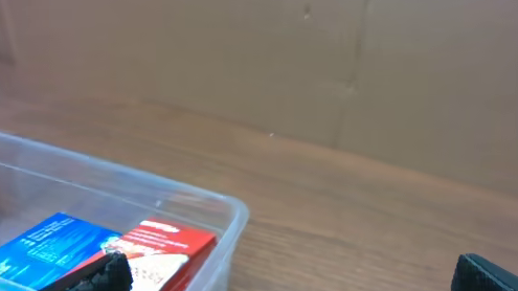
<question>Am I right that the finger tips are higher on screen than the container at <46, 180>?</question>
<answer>no</answer>
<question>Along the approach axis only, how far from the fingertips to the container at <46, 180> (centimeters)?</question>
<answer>21.2 cm</answer>
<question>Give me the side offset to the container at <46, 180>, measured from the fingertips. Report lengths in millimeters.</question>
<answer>left by 236 mm</answer>
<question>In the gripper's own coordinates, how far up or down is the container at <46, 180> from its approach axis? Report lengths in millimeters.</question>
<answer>down by 94 mm</answer>
